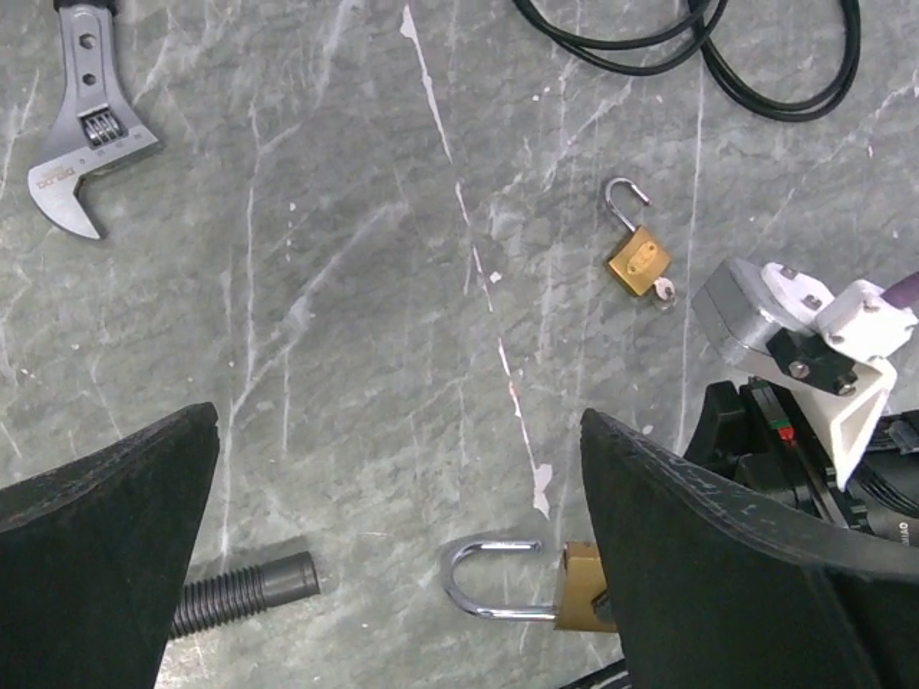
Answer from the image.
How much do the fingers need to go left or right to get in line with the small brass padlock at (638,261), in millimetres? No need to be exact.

142 right

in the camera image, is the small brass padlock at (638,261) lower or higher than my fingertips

higher

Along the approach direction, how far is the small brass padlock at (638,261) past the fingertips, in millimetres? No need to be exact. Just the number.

215

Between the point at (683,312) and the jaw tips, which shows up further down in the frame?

the jaw tips

